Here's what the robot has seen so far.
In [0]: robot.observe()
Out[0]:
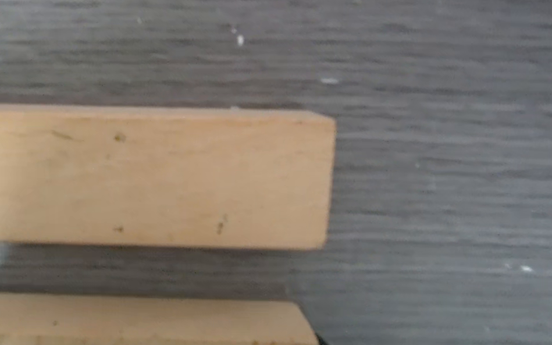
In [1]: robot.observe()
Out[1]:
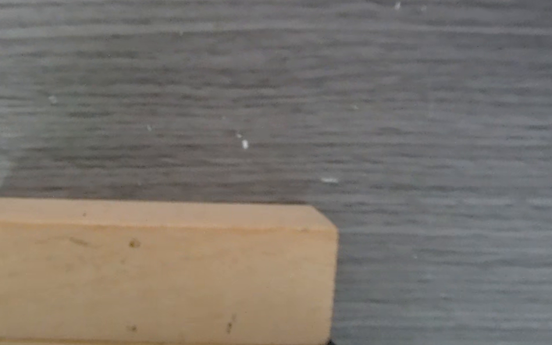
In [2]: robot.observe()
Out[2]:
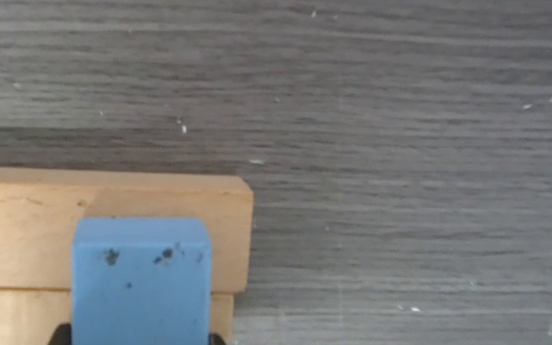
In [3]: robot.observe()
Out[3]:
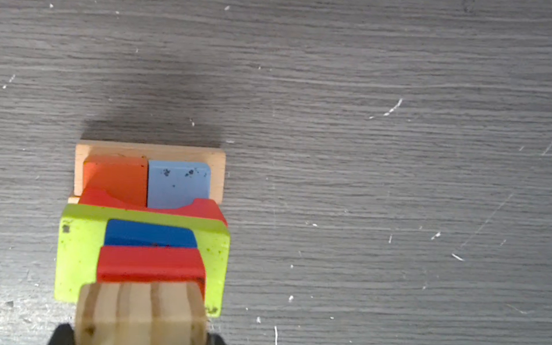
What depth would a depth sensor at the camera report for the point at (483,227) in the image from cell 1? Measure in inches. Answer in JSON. {"estimate_in": 4.3}
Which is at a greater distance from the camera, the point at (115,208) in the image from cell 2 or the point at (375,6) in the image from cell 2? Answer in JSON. {"estimate": "point at (375,6) in the image from cell 2"}
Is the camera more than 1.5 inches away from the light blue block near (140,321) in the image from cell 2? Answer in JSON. {"estimate": true}
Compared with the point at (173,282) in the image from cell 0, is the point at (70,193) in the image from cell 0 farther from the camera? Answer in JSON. {"estimate": false}
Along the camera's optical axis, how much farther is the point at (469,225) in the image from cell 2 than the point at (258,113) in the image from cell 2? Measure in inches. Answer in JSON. {"estimate_in": 1.0}
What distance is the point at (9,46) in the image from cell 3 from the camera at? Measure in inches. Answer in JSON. {"estimate_in": 6.4}
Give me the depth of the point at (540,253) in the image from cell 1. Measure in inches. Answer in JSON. {"estimate_in": 4.5}
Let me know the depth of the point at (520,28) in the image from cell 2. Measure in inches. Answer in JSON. {"estimate_in": 4.7}
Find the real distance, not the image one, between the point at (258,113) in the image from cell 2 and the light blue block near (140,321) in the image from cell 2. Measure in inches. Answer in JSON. {"estimate_in": 2.2}
